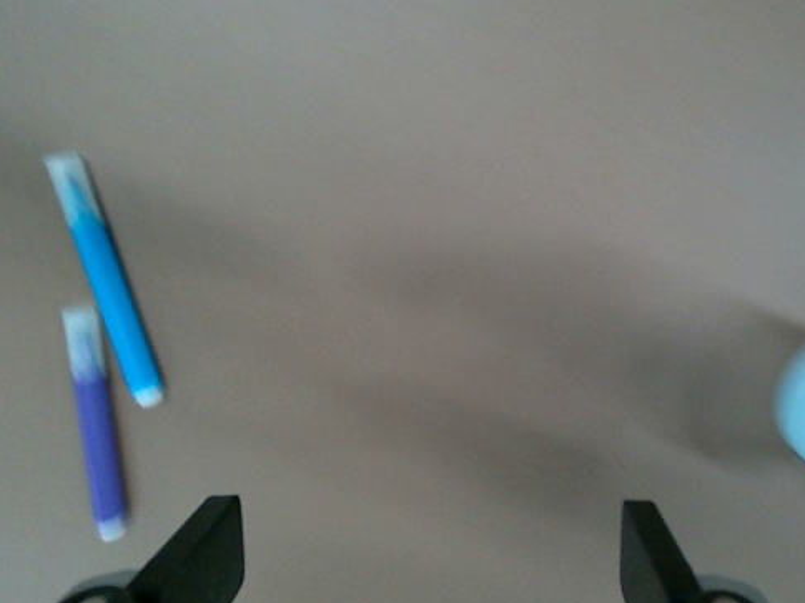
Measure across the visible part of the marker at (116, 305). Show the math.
Real size ≈ 14.0 cm
Endpoints: (61, 153), (153, 405)
Apparent size = √((153 - 61)² + (405 - 153)²) = 268 px
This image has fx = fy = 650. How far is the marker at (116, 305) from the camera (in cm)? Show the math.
Distance = focal length · real size / apparent size = 650 · 14.0 / 268 = 34.0 cm
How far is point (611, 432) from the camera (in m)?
0.365
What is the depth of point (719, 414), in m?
0.363
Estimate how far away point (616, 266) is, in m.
0.342
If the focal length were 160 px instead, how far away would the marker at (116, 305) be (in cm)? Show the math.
Distance = focal length · real size / apparent size = 160 · 14.0 / 268 = 8.4 cm
